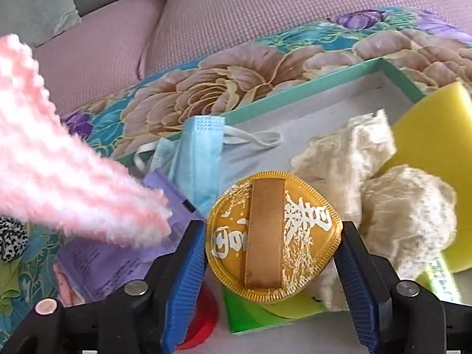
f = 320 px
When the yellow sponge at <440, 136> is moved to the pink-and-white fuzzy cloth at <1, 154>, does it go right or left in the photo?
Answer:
left
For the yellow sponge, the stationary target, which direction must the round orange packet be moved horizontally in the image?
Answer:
right
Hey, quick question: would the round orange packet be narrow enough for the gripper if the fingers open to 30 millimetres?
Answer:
no
